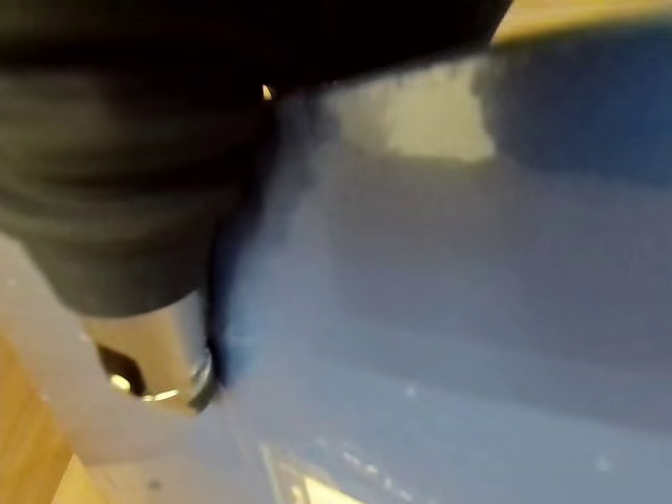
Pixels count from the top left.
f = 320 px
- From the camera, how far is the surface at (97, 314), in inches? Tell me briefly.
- Its depth is about 3.9 in.
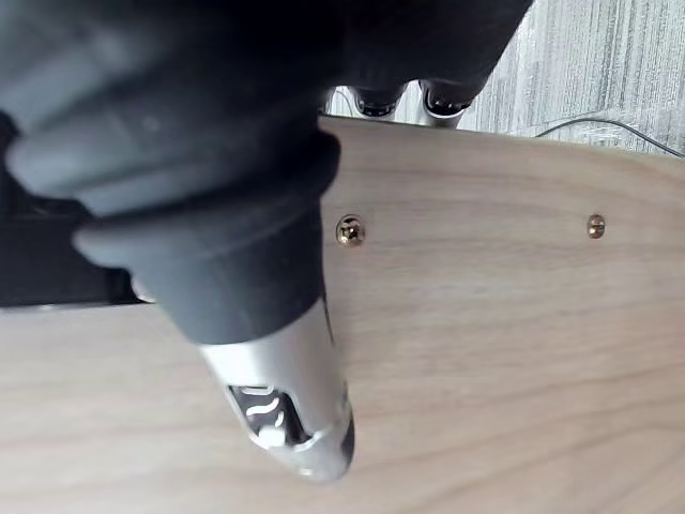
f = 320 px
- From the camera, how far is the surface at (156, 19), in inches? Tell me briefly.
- Its depth is about 1.5 in.
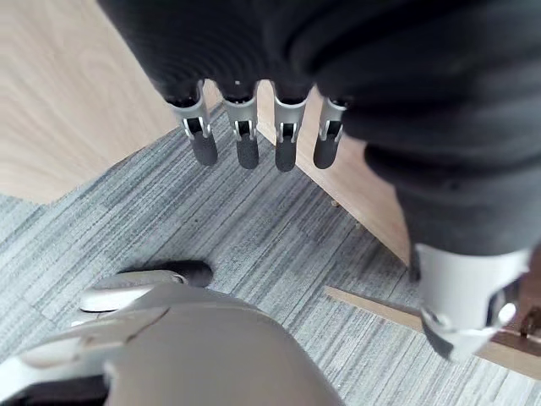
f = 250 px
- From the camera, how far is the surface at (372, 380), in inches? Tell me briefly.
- Its depth is about 24.4 in.
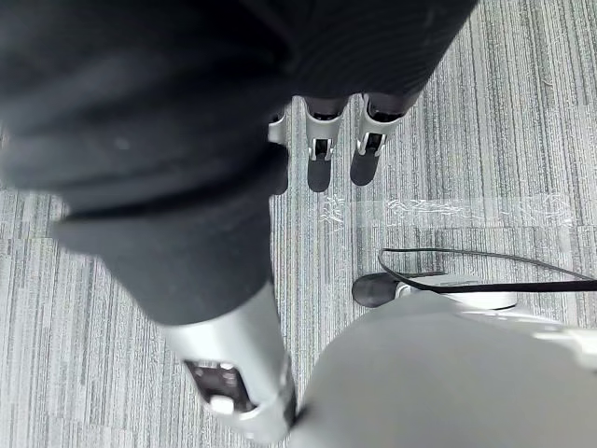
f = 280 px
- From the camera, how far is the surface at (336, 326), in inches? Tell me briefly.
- Its depth is about 23.6 in.
